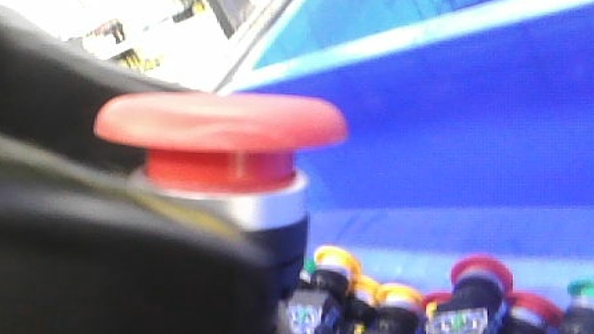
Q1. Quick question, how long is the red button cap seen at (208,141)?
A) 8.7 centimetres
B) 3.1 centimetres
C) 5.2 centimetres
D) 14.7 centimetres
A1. B)

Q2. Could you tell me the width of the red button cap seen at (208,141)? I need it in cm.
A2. 1.3 centimetres

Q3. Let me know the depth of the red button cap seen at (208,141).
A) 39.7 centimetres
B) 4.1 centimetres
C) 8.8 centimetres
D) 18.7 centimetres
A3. C)

